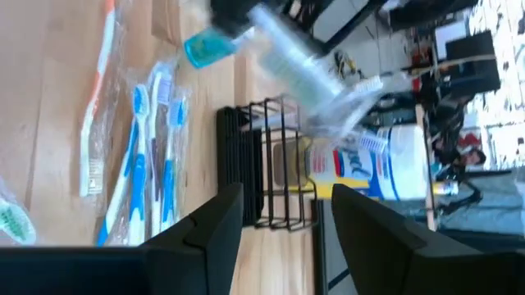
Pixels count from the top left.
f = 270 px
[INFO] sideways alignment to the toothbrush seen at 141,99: Left by 12.2 cm
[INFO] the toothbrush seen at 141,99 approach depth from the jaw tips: 14.7 cm
